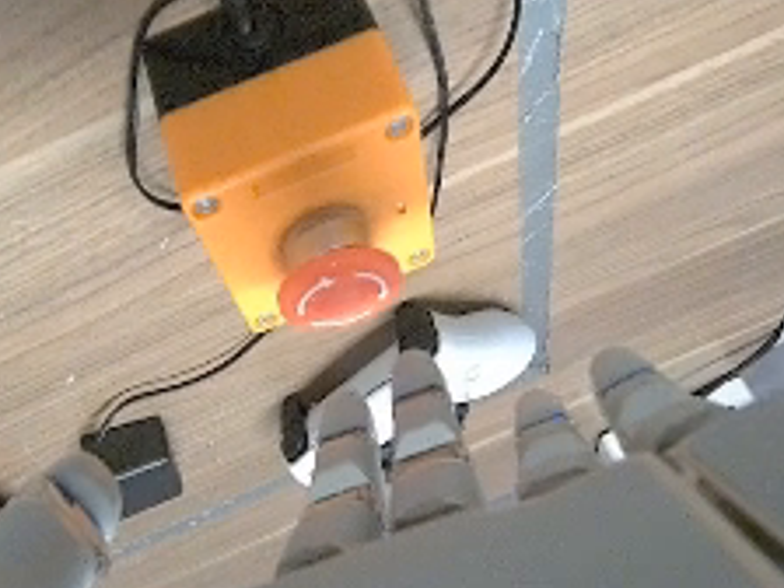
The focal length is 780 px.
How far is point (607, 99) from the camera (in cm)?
34.2
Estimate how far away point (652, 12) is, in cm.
30.7
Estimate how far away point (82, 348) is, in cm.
36.4
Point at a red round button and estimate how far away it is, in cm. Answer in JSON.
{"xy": [341, 295], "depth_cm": 23.1}
